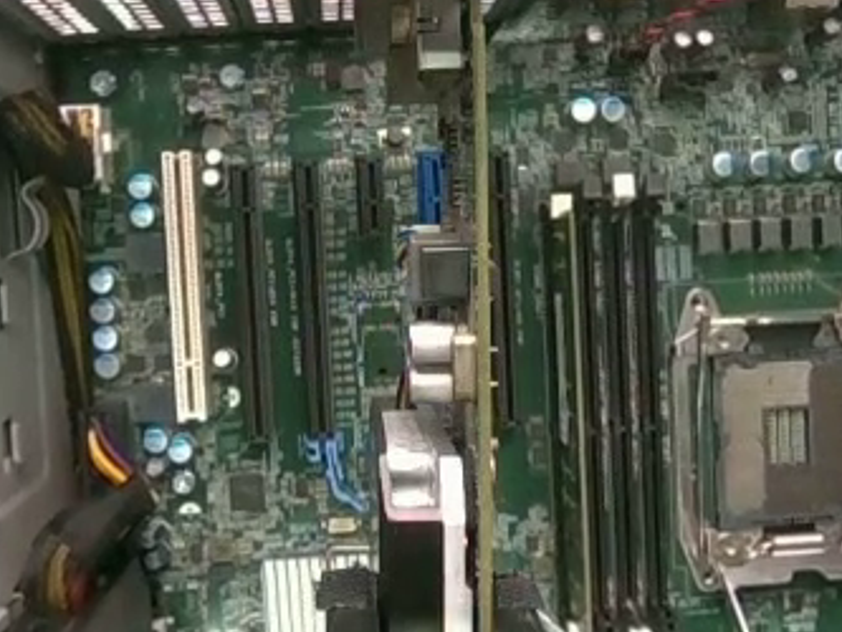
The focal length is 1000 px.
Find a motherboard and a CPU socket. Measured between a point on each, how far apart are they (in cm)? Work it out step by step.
Motherboard: at (767, 400), depth: about 33.4 cm
CPU socket: at (790, 486), depth: about 33.5 cm
Difference in the image plane: about 3.0 cm
Depth difference = 33.5 - 33.4 = 0.1 cm
Straight-line distance = sqrt(difference in the image plane^2 + depth difference^2) = sqrt(3.0^2 + 0.1^2) = 3.0 cm
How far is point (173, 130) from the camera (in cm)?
32.6
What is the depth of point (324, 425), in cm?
32.8
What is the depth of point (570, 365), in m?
0.328
